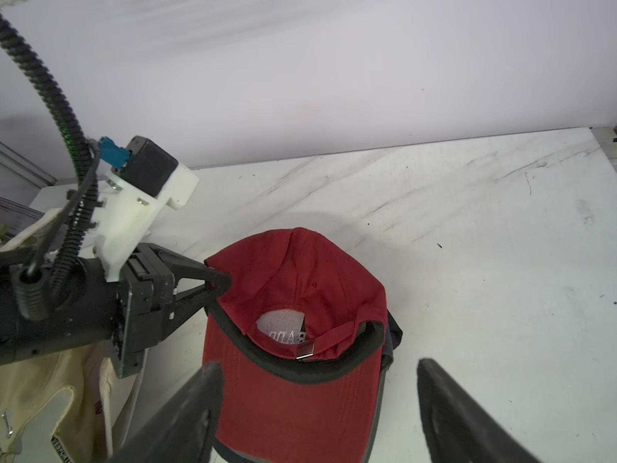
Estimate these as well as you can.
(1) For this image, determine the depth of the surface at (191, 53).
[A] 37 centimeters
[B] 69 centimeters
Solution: [A] 37 centimeters
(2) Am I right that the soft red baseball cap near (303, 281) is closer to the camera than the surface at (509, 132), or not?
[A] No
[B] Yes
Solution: [B] Yes
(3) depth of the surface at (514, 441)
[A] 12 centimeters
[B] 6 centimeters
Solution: [B] 6 centimeters
